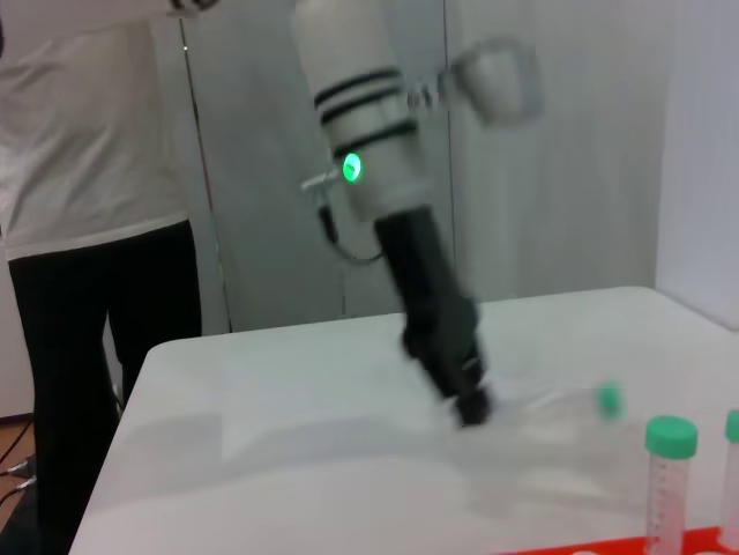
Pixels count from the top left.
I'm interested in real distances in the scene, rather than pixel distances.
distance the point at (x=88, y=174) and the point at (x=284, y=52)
977 millimeters
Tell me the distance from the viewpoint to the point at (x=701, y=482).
479 millimeters
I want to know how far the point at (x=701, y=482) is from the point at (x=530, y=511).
121 millimeters
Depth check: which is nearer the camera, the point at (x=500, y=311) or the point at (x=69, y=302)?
The point at (x=500, y=311)
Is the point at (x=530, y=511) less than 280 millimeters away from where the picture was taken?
No
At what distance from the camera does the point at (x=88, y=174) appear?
988 millimeters
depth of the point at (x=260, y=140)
1927 millimeters
